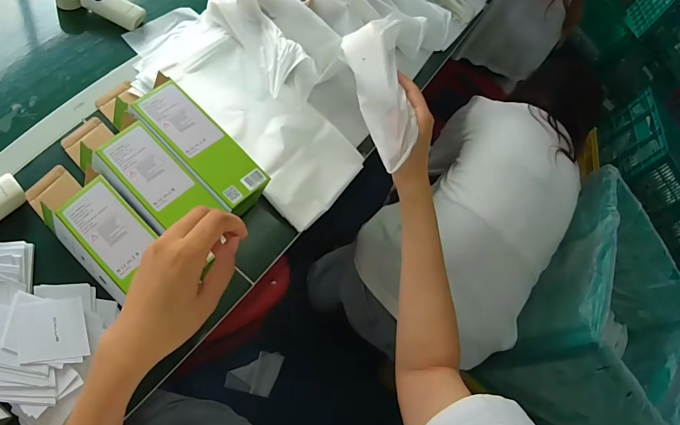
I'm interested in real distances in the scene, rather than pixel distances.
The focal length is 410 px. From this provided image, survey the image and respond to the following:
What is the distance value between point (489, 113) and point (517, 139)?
0.339ft

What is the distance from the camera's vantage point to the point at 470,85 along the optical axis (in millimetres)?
1334

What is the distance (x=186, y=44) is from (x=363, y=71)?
255 mm

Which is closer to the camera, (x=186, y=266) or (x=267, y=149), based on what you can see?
(x=186, y=266)

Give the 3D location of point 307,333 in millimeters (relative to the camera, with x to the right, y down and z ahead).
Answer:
(-86, 354, 1172)

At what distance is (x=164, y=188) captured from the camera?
38.5cm

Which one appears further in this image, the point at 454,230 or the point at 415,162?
the point at 454,230

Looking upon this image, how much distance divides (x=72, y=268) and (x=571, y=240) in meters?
0.912

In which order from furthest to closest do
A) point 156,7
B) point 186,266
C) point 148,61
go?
point 156,7
point 148,61
point 186,266

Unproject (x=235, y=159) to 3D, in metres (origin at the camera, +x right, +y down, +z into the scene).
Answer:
(-0.112, -0.057, 0.430)

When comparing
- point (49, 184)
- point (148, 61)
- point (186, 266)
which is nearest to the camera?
point (186, 266)

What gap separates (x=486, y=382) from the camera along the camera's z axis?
837 millimetres

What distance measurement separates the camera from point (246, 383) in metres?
1.066

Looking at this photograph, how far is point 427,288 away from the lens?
44.5cm

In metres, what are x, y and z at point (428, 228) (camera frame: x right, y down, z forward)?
(0.101, 0.017, 0.456)

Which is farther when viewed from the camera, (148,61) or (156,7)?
(156,7)

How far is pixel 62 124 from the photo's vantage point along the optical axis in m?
0.413

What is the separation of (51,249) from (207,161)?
200mm

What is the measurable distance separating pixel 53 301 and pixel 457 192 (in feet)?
1.963

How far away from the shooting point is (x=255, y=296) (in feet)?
2.611

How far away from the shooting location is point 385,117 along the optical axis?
1.525ft

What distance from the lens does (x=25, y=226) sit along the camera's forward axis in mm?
353

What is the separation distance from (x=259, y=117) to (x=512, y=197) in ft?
1.373
